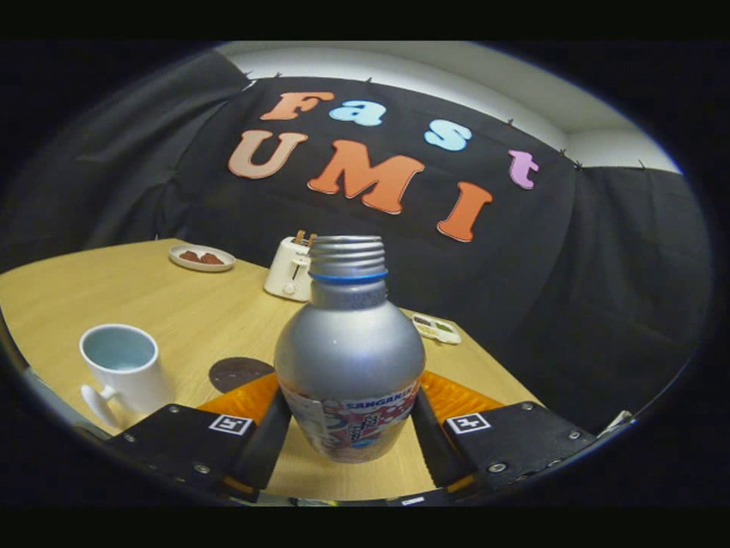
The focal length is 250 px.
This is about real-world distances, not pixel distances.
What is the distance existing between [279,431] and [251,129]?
1146mm

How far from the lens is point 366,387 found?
0.278ft

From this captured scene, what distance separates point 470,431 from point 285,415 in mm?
93

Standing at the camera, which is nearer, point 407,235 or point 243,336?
point 243,336

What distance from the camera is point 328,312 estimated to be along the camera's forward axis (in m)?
0.096

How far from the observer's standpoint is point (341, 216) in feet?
2.798

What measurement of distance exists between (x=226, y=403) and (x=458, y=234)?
0.908 meters

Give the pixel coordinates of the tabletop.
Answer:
(79, 293)

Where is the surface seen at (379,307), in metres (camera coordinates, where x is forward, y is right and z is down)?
(0.101, 0.006, 0.016)

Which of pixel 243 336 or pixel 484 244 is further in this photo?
pixel 484 244

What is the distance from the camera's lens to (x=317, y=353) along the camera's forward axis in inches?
3.48

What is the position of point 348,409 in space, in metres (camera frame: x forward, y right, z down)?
(0.086, -0.006, 0.063)

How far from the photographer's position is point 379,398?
0.087 metres

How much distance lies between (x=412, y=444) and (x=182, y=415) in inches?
11.54

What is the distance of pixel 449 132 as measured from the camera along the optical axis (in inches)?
30.49

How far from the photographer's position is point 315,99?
759 mm

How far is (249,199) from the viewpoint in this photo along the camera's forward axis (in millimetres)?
844
